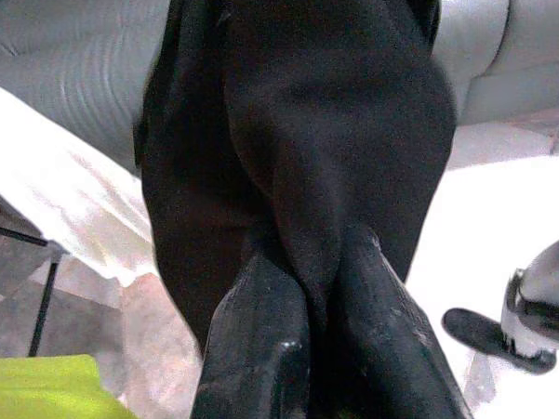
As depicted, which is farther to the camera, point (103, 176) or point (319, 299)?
point (103, 176)

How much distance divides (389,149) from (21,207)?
53.3cm

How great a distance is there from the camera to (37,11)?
83.3 cm

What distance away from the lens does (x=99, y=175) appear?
46.7 centimetres

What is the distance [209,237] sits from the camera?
12.1 cm

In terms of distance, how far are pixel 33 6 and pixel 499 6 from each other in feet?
3.152

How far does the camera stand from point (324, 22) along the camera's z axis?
0.086 meters

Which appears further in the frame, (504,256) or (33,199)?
(504,256)

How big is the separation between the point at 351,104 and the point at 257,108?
23 millimetres

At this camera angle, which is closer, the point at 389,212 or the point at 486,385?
the point at 389,212

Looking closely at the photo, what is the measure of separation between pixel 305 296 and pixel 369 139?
4.5 centimetres

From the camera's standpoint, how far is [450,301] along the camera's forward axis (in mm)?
744

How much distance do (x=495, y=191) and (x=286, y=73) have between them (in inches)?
35.50

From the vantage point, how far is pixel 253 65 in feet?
0.299

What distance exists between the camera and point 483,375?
2.172ft

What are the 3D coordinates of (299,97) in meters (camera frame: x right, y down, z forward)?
(0.004, -0.025, 0.085)

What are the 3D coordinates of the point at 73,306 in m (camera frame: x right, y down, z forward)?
(-0.514, 0.240, 0.927)

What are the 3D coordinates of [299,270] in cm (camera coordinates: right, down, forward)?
(0.3, 1.1, 6.6)

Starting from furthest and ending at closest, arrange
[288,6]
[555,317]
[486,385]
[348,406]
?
[486,385]
[555,317]
[288,6]
[348,406]

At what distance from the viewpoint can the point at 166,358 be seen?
0.825 meters

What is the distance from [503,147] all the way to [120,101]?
0.846 m

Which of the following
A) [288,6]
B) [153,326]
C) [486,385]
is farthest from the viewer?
[153,326]

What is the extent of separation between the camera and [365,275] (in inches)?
2.53
